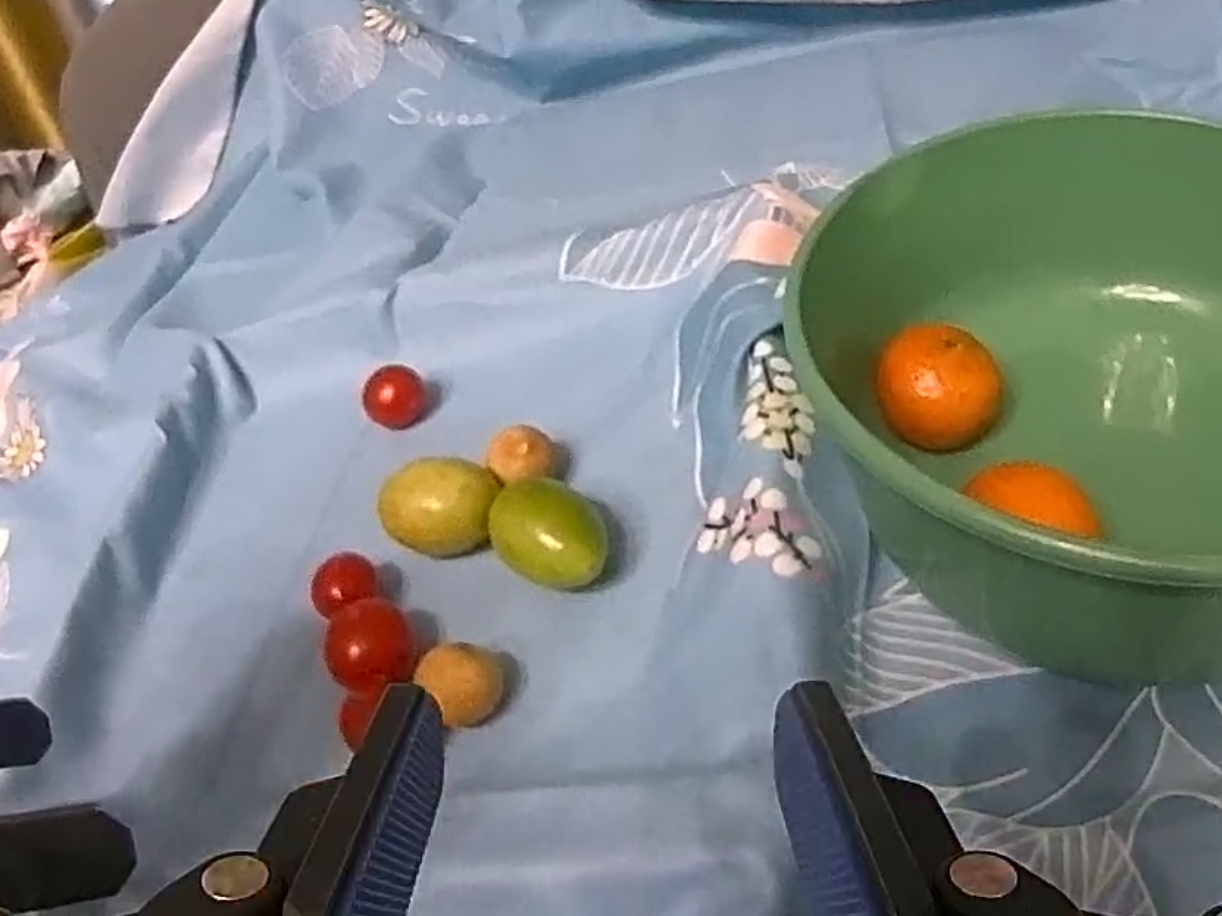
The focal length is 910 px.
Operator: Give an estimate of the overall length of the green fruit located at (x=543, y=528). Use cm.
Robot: 4.3
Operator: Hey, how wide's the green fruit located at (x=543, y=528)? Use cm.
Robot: 3.0
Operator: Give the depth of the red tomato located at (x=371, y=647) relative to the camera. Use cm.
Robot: 26.9
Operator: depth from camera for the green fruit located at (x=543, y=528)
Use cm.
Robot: 27.7
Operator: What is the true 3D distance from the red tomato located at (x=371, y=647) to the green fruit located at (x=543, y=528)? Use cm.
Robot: 6.5
